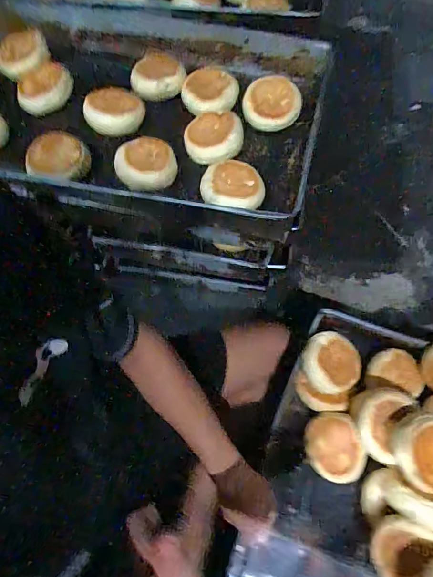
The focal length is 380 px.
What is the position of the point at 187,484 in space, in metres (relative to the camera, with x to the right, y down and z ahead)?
(-0.045, 0.300, 0.586)

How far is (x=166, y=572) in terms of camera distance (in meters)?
0.554

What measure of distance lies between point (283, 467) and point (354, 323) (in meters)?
0.263

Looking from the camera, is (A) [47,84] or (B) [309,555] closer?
(B) [309,555]

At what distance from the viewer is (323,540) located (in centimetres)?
53.6

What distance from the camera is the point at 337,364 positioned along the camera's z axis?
0.603 meters

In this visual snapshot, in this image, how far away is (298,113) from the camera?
2.043 ft

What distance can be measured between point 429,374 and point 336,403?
15.3 cm

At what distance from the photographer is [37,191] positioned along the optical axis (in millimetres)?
595

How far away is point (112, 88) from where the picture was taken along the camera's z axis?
27.38 inches

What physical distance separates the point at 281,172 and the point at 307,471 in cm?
49.1

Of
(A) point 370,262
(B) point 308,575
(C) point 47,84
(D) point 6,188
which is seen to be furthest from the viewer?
(A) point 370,262

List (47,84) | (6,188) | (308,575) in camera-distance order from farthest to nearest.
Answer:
(47,84) → (6,188) → (308,575)

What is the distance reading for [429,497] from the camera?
490 mm

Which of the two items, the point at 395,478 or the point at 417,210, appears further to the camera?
the point at 417,210

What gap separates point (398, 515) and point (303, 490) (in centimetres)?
13.6

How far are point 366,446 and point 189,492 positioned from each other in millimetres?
272

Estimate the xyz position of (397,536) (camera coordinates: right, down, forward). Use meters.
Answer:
(0.231, 0.315, 0.486)

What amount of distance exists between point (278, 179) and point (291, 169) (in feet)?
0.089

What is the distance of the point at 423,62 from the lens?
464mm

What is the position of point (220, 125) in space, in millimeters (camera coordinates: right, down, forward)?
(7, -265, 620)

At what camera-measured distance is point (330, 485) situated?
1.869 ft

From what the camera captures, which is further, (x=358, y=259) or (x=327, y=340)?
(x=358, y=259)
